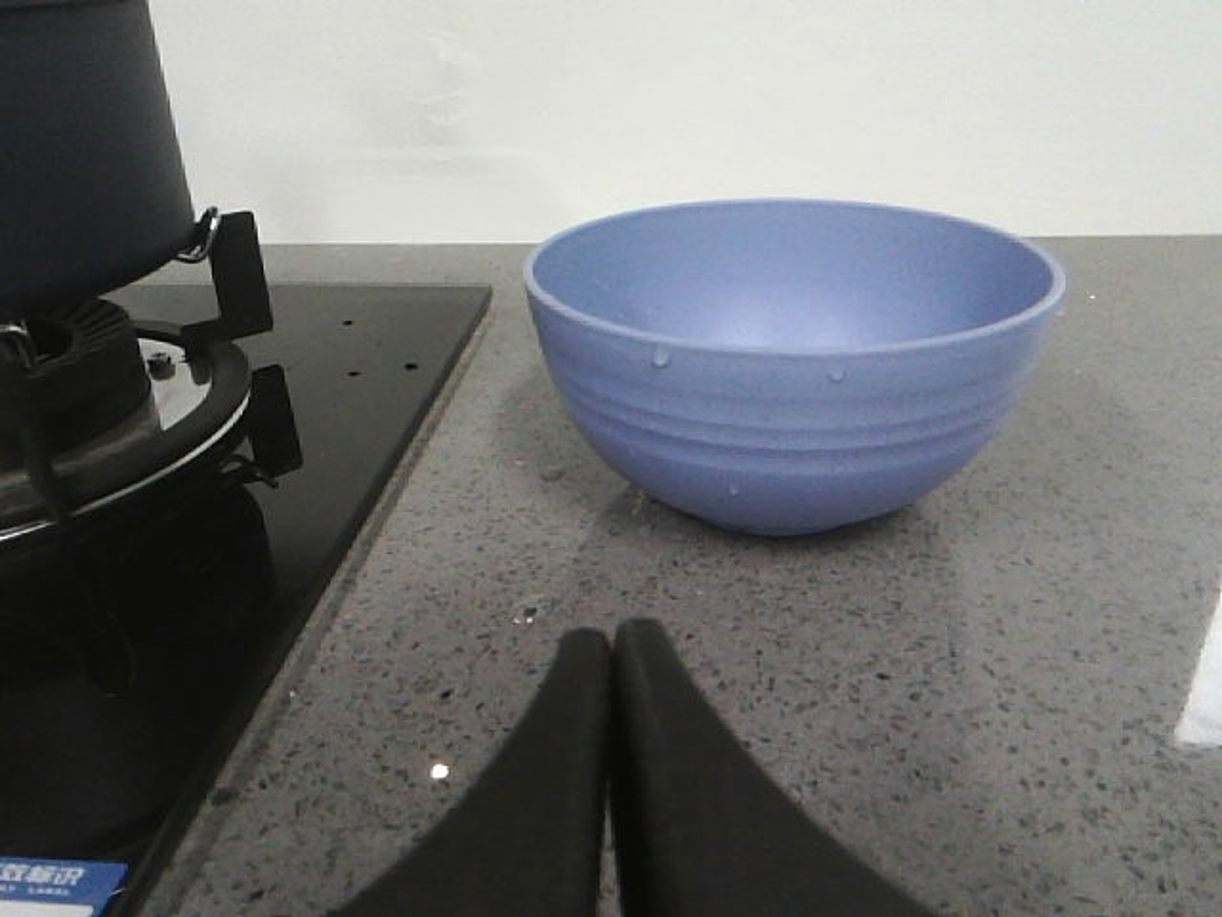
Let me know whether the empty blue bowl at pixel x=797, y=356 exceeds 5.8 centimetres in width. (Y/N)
Y
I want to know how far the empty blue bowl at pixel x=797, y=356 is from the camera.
That's 19.7 centimetres.
